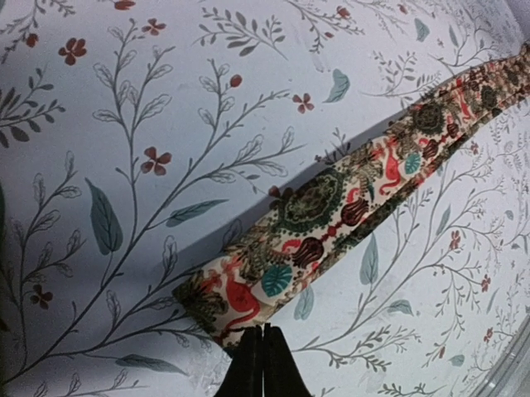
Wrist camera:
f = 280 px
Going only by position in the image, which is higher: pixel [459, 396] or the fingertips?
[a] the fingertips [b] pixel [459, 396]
a
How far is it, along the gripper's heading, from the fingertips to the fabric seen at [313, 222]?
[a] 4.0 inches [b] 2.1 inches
b
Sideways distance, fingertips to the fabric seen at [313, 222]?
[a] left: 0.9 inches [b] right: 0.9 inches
b
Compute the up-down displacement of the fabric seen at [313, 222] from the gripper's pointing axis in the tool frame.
Up: 0.7 inches
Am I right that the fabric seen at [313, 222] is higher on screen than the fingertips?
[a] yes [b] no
a
